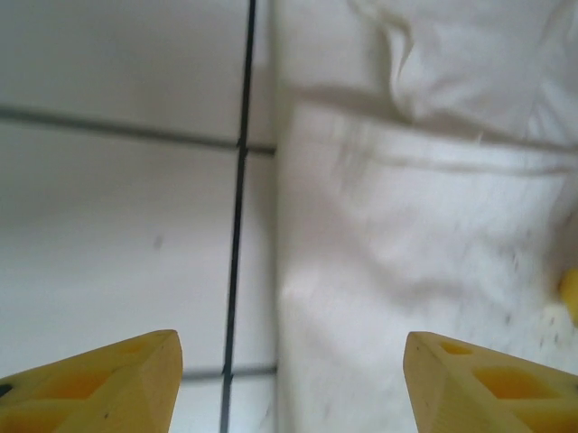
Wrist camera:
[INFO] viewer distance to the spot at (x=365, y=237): 18 centimetres
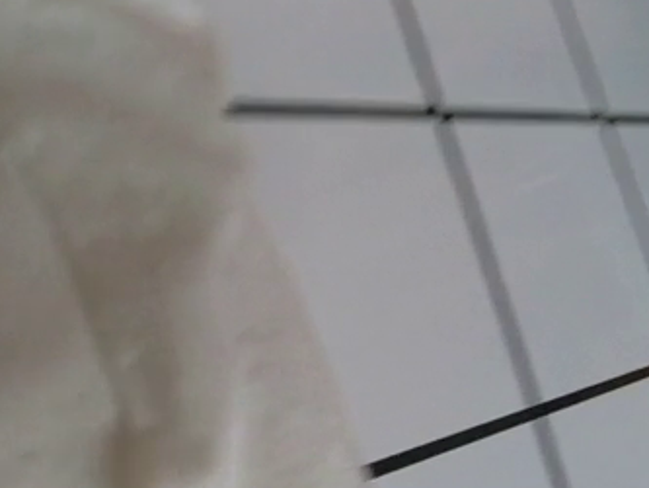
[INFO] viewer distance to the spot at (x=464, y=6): 29 centimetres
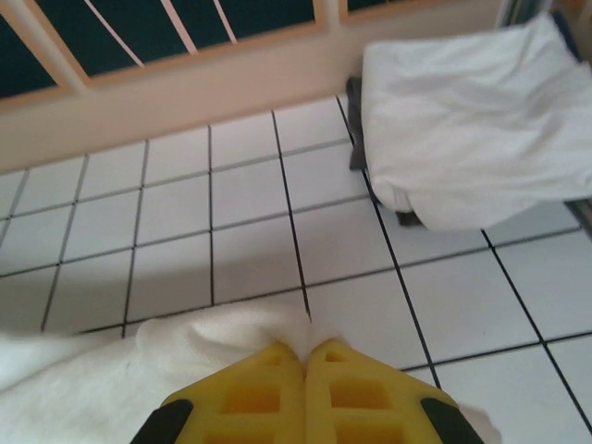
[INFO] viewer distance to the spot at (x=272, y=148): 51 centimetres
